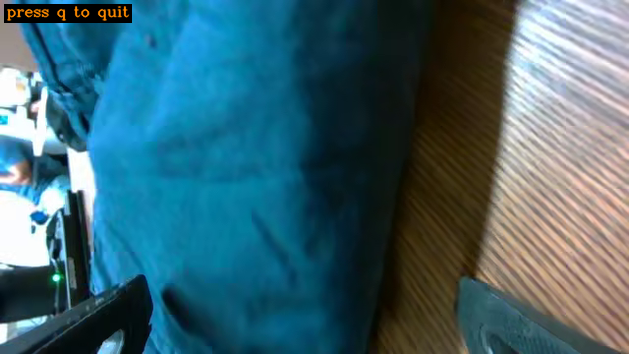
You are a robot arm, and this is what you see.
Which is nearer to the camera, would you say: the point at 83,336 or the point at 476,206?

The point at 83,336

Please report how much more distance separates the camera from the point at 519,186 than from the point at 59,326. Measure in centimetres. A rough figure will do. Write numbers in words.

Three centimetres

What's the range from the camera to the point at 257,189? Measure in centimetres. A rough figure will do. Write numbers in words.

Nine centimetres

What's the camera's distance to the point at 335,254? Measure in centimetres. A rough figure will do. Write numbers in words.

Nine centimetres

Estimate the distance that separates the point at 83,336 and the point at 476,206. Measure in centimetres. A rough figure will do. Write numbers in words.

Eleven centimetres

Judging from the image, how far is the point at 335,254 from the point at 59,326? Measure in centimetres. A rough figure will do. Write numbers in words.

Six centimetres

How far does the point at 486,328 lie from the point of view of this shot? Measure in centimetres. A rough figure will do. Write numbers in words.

Eight centimetres

